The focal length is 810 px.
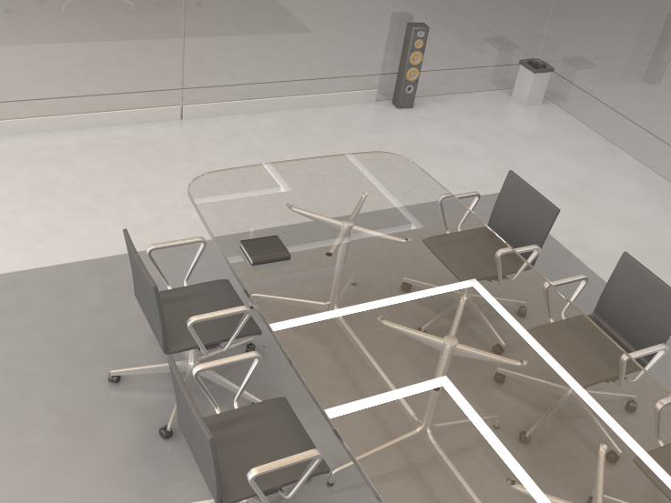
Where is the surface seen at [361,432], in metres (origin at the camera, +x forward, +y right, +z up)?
(2.81, 0.09, -0.63)

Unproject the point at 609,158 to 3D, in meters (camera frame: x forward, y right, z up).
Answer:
(6.62, 2.25, 0.76)

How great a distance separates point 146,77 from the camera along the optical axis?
5.82 m

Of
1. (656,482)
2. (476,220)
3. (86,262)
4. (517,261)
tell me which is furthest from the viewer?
(86,262)

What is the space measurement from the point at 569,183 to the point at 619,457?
3605 mm

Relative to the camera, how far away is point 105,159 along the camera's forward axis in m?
5.50

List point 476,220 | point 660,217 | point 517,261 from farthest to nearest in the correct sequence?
point 660,217
point 476,220
point 517,261

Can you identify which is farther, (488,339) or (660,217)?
(660,217)

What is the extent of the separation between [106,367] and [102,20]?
266 cm

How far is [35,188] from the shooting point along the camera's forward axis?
5.09 metres

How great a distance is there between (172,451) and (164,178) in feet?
7.73

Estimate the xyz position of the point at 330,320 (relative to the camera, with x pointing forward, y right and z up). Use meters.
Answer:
(3.28, -0.02, -0.28)

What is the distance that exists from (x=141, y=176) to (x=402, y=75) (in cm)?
245

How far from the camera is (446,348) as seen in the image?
3.24 meters

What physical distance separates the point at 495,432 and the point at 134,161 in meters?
3.52

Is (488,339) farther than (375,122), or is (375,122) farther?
(375,122)

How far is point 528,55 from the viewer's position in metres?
7.44

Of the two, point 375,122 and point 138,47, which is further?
point 375,122

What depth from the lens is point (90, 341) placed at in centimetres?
403

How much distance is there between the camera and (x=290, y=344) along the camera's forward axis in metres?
3.13

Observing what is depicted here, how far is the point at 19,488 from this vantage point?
3.27 m

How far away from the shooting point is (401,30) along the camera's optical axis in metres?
6.63

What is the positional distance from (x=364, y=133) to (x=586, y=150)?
188 cm
